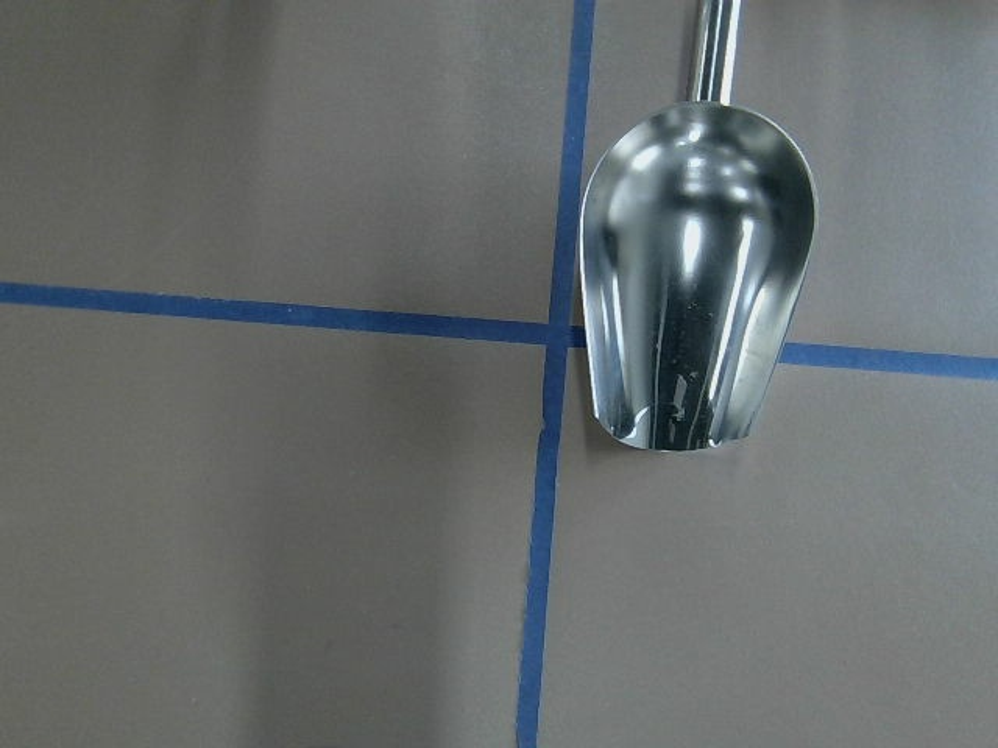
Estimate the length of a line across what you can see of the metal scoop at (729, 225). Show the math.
Physical span ≈ 9.5 cm
Endpoints: (580, 225), (813, 225)
Span in the image = 813 − 580 = 233 px
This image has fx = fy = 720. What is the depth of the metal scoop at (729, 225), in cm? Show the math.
Distance from the camera = focal length × physical span ÷ span in the image = 720 × 9.5 ÷ 233 = 29.4 cm
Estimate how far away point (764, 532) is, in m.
0.33
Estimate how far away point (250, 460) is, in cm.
33.5
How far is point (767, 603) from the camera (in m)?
0.33
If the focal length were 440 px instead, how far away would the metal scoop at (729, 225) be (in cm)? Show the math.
Distance from the camera = focal length × physical span ÷ span in the image = 440 × 9.5 ÷ 233 = 17.9 cm
